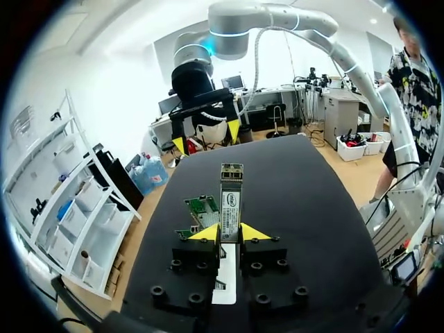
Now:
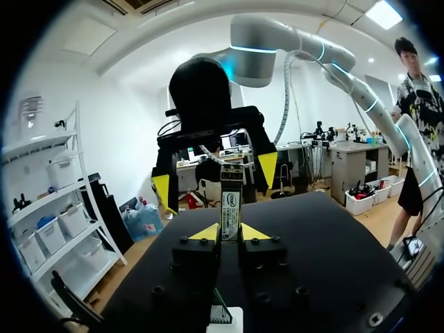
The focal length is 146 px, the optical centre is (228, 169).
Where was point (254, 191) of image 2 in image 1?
[249, 131]
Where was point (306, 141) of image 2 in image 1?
[300, 85]
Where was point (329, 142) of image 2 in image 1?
[322, 88]
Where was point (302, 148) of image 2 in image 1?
[296, 91]
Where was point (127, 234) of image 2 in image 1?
[137, 190]
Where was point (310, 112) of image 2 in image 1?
[304, 58]
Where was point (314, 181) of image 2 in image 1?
[308, 123]
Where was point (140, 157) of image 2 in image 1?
[136, 115]
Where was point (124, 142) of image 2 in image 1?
[118, 106]
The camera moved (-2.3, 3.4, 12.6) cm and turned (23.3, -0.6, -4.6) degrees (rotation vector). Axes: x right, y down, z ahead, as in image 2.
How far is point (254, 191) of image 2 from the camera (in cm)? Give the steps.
In image 1: (249, 131)
Lens distortion: small
With the camera's turn undone = (249, 131) rotated by (-23.3, 0.6, 4.6) degrees = (251, 193)
Shift in x = 251 - 254 = -3 px, too small to triangulate
Depth by eye ~ 220.0 cm
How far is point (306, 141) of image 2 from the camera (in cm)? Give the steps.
In image 1: (300, 85)
Lens distortion: too large to triangulate
Depth by eye ~ 227.1 cm
